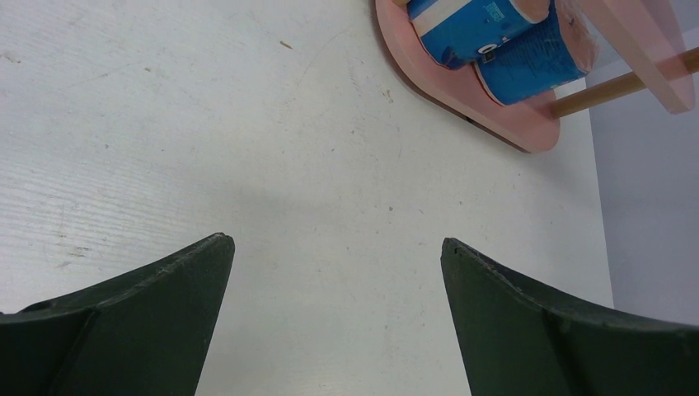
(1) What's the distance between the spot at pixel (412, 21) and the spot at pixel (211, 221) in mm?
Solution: 304
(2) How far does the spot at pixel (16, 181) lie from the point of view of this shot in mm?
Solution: 198
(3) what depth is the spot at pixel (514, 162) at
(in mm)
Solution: 534
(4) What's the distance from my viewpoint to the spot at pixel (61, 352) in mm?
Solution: 61
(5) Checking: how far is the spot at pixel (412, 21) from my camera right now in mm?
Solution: 392
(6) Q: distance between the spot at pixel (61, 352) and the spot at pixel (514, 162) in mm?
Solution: 568
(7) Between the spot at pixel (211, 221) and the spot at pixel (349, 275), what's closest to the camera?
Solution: spot at pixel (211, 221)
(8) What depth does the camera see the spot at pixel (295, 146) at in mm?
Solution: 311
